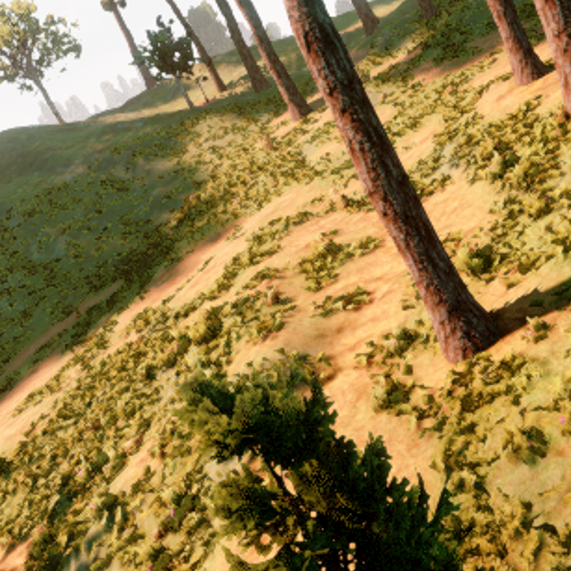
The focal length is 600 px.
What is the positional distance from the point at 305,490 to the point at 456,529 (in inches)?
110

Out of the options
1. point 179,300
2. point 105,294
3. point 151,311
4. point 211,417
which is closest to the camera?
point 211,417

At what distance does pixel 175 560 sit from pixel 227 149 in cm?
2550

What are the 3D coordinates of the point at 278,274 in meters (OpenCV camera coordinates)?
(-0.11, -0.32, 14.08)

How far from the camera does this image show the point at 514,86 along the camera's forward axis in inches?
607

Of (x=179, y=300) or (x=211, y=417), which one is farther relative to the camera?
(x=179, y=300)

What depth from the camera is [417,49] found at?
92.5 ft

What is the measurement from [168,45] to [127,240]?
17613 millimetres

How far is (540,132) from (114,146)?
30.2 meters

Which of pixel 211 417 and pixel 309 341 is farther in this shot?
pixel 309 341

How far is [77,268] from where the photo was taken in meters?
30.3

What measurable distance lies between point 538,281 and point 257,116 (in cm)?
2787

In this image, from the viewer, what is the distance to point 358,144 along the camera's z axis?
7382mm

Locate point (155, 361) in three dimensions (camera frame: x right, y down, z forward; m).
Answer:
(-2.92, 1.69, 14.48)

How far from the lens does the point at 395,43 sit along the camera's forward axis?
31.6m

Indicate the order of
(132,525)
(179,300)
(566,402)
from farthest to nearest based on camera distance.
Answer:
(179,300)
(132,525)
(566,402)

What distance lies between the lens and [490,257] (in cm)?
1024

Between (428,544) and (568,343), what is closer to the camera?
(428,544)

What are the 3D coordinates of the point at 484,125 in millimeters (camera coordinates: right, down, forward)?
(5113, -4115, 14421)

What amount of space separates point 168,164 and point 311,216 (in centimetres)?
1829

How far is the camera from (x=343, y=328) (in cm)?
1105

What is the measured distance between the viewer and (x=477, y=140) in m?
14.0

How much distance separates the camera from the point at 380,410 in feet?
28.0
